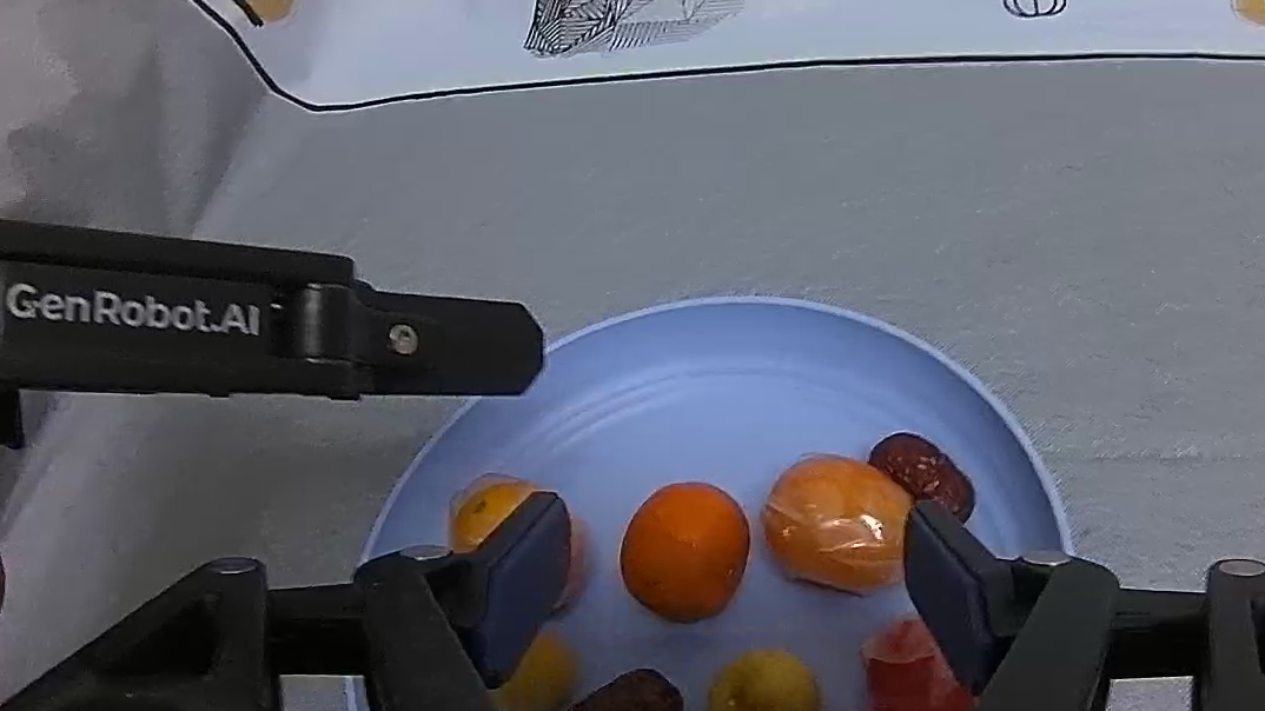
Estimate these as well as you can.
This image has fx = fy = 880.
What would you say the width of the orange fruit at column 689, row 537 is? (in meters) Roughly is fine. about 0.03 meters
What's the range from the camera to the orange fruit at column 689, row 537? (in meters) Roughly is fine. about 0.22 meters
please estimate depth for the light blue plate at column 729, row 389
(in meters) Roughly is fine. about 0.28 meters
